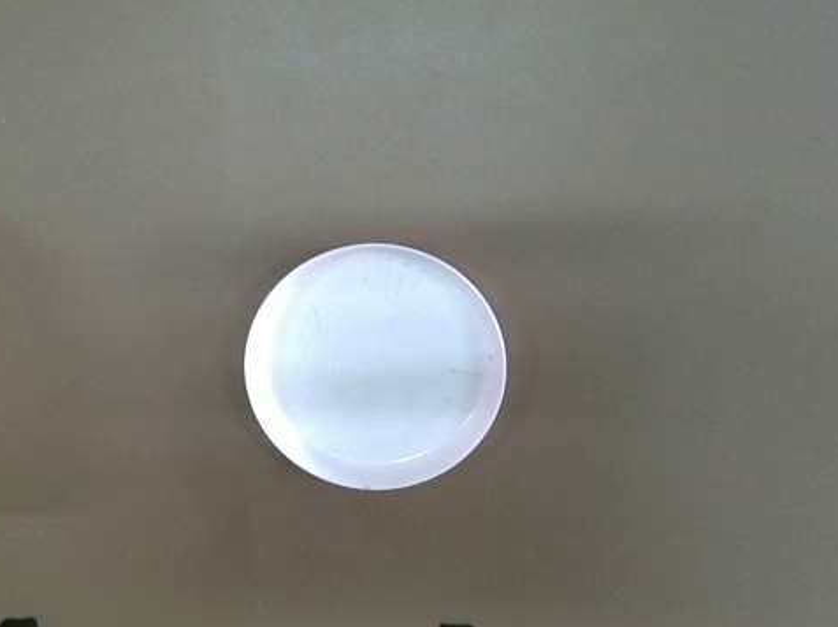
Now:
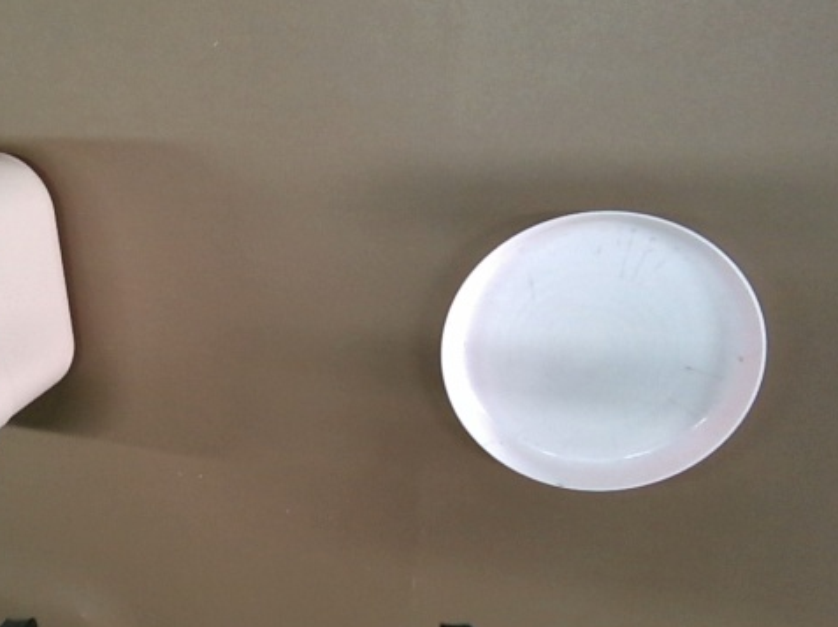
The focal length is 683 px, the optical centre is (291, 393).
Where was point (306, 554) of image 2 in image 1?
[154, 593]
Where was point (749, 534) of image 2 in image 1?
[526, 507]
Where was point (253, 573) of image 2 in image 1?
[106, 622]
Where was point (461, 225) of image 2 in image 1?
[247, 267]
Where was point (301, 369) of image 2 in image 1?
[123, 414]
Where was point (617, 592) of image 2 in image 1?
[433, 578]
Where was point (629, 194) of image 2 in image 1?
[380, 229]
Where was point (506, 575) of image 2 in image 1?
[338, 580]
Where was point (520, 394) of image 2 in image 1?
[321, 411]
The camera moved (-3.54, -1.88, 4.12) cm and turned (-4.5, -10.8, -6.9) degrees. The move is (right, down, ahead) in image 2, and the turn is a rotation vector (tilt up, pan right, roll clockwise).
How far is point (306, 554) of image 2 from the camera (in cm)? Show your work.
Same point in image 1: (154, 593)
Lens distortion: small
With the camera's turn undone = (154, 593) rotated by (4.5, 10.8, 6.9) degrees = (267, 523)
Disparity in x = 267 - 306 = -39 px
Pixels from centre = 267 - 291 = -24 px
Depth = (focal length × move right - pixels from centre × move ahead) / disparity = (683 × (-3.54) - (-24) × 4.12) / (-39) = (-2417.82 - (-98.88)) / (-39) = -2318.94 / (-39) = 59.5 cm
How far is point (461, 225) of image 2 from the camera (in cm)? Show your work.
Same point in image 1: (247, 267)
Lens distortion: small
With the camera's turn undone = (247, 267) rotated by (4.5, 10.8, 6.9) degrees = (396, 213)
Disparity in x = 396 - 461 = -65 px
Pixels from centre = 396 - 291 = 105 px
Depth = (focal length × move right - pixels from centre × move ahead) / disparity = (683 × (-3.54) - 105 × 4.12) / (-65) = (-2417.82 - 432.6) / (-65) = -2850.42 / (-65) = 43.9 cm
